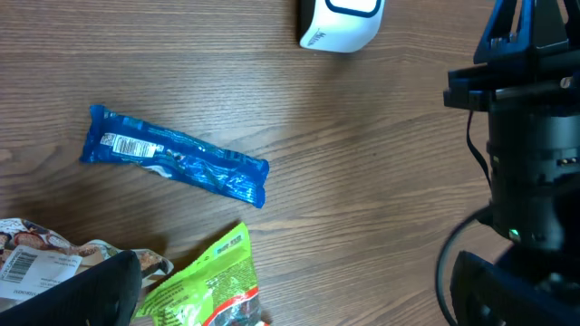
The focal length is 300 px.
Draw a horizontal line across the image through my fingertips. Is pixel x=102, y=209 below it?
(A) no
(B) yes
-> (A)
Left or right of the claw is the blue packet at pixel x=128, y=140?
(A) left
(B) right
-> (A)
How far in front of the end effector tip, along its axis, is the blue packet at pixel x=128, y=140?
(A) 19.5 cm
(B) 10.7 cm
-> (A)
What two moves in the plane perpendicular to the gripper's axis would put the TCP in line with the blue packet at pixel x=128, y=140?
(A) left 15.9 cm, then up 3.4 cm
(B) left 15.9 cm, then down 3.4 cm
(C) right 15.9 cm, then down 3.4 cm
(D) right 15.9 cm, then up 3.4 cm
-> (B)
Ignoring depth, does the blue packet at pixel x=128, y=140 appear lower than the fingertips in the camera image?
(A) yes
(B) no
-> (B)
